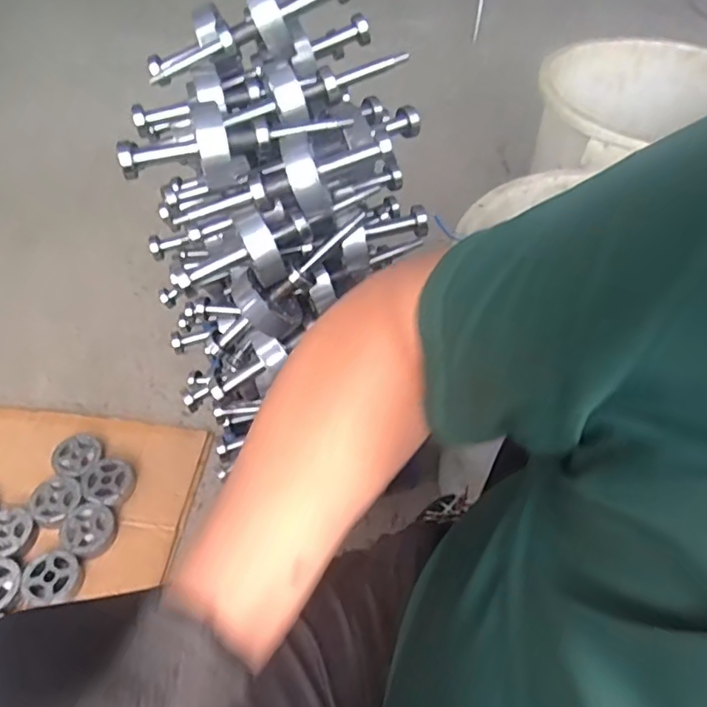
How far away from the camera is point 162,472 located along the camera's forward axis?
0.993 meters

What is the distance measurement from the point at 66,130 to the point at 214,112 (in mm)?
1764

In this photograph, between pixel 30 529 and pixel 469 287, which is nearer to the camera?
pixel 469 287

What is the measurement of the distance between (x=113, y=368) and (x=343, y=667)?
0.901 meters

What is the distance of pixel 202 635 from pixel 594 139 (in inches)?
34.01

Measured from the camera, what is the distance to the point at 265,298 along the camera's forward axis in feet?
1.910

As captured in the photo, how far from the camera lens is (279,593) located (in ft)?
0.950

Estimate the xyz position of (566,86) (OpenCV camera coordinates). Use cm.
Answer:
(40.1, -50.7, 108.6)

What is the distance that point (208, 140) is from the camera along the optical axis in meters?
0.500

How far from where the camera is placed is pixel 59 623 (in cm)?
37.8

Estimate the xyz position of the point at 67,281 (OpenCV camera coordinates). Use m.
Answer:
(-0.665, -0.169, 1.319)

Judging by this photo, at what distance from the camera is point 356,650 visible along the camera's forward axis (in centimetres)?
42.8

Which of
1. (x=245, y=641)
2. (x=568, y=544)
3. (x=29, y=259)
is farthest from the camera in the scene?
(x=29, y=259)

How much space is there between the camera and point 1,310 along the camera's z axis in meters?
1.262

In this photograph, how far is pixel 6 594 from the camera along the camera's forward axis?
32.62 inches

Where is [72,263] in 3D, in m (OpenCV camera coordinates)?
(-0.675, -0.217, 1.362)

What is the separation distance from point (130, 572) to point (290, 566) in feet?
2.275

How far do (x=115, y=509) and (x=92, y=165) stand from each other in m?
1.153

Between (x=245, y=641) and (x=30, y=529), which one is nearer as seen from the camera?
(x=245, y=641)

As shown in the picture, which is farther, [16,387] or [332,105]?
[16,387]

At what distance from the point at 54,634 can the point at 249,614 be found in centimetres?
17.7

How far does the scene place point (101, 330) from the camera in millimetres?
1228

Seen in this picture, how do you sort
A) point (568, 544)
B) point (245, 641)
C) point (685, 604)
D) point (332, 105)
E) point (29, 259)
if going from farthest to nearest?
point (29, 259)
point (332, 105)
point (245, 641)
point (568, 544)
point (685, 604)
